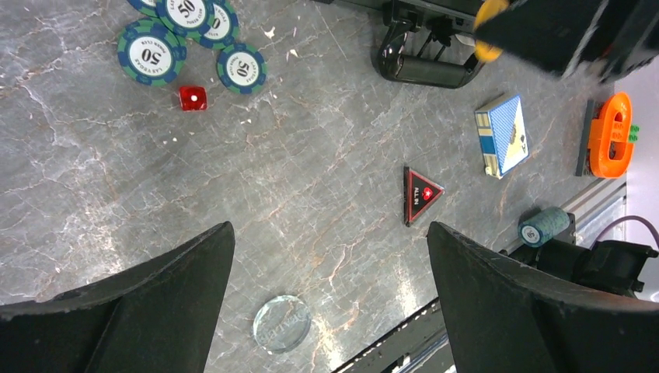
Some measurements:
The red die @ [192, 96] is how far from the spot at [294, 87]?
Approximately 3.6 in.
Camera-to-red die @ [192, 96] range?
Approximately 9.7 in.
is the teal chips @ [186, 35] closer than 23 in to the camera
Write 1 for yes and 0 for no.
1
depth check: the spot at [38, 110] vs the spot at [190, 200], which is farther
The spot at [190, 200].
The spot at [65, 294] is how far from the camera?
Approximately 3.0 in.
